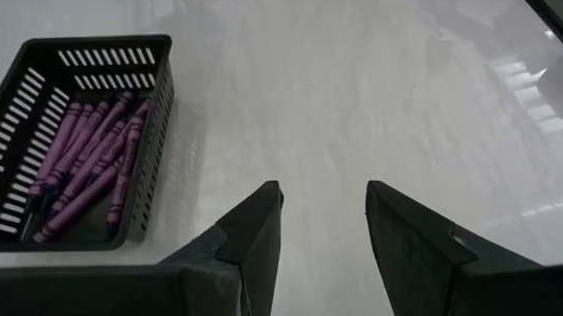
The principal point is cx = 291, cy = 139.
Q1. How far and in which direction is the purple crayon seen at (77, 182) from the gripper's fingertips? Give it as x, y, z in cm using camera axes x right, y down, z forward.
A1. (-16.6, 1.3, 13.6)

